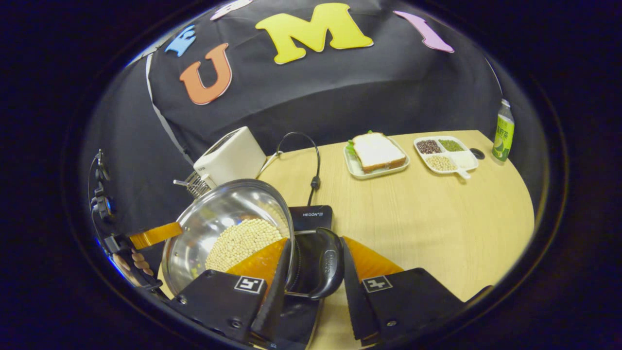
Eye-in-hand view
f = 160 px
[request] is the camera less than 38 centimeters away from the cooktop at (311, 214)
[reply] Yep.
